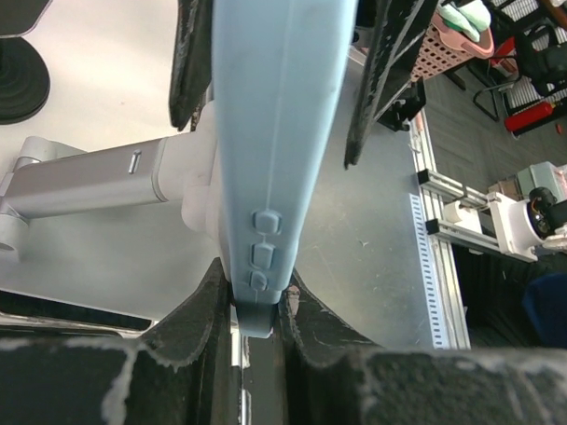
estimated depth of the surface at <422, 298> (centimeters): 74
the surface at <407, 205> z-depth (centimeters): 81
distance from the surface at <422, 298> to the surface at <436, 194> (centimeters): 26
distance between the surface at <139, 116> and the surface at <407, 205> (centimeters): 54
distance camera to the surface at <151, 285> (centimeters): 43
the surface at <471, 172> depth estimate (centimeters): 288
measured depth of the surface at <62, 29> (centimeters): 46
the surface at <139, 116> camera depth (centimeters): 49
